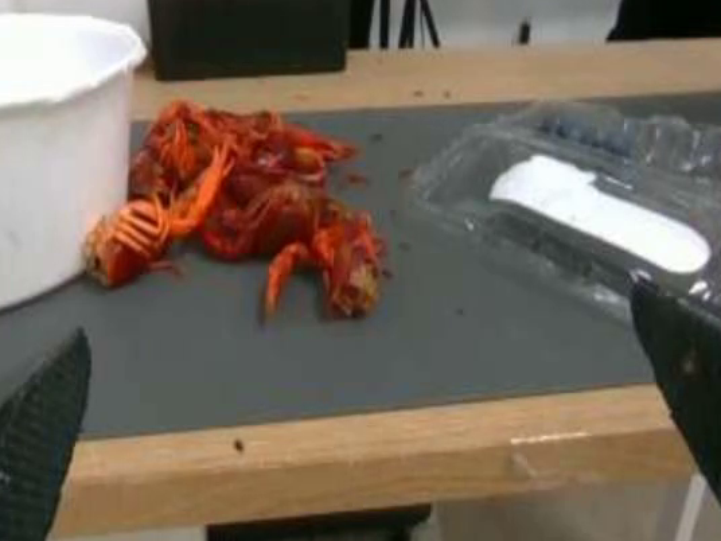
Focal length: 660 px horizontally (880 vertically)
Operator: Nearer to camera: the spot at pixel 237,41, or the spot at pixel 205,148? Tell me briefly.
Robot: The spot at pixel 205,148 is nearer the lens.
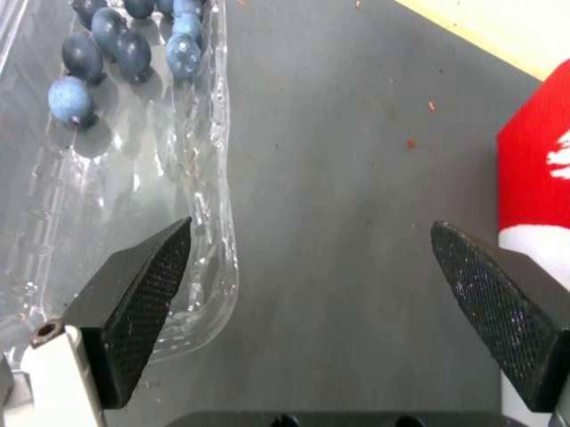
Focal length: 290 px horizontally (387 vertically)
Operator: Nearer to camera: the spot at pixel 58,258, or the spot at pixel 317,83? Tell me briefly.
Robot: The spot at pixel 58,258 is nearer the lens.
